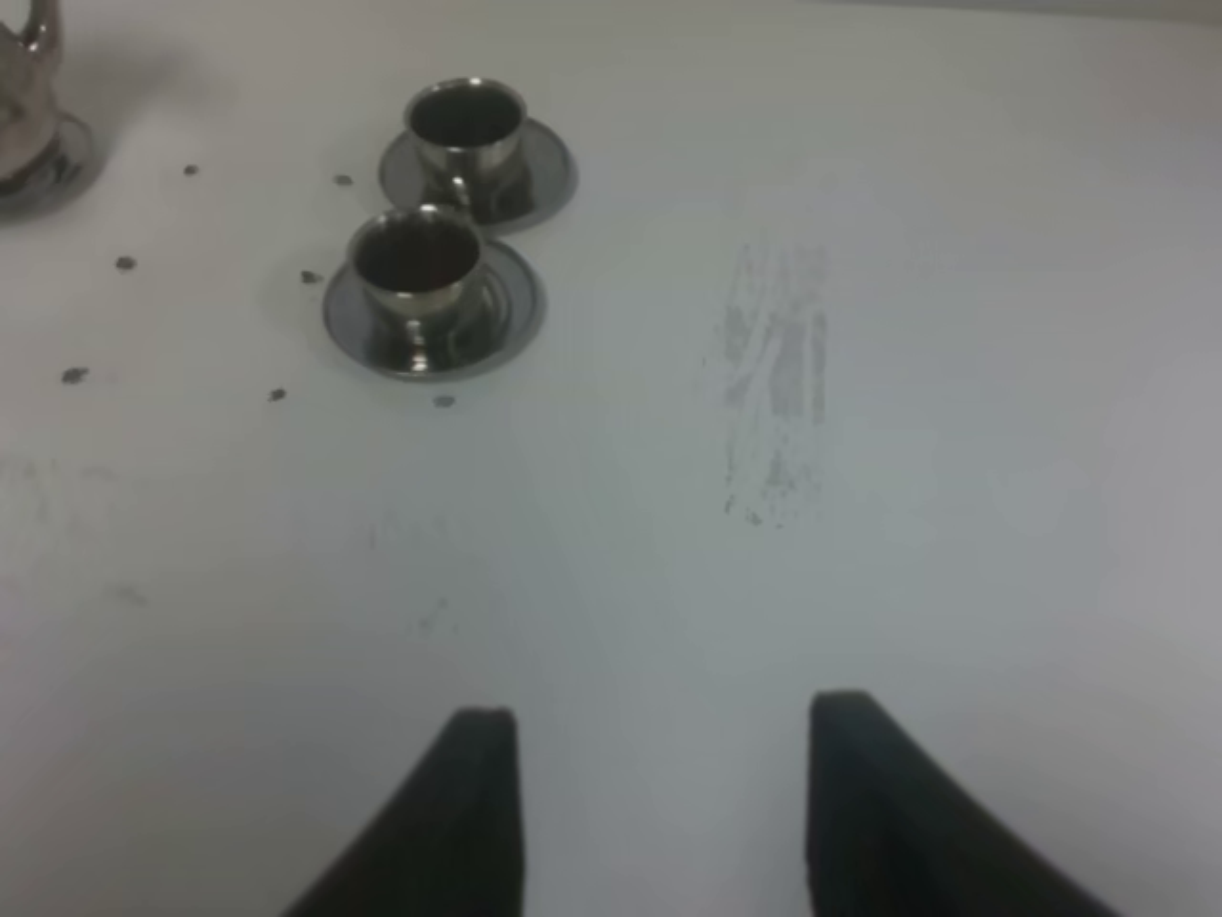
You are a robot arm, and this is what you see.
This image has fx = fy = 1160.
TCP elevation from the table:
25 cm
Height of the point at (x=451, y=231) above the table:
4 cm
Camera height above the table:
37 cm
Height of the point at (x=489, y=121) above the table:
3 cm
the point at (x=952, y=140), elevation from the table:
0 cm
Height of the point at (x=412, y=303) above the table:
4 cm
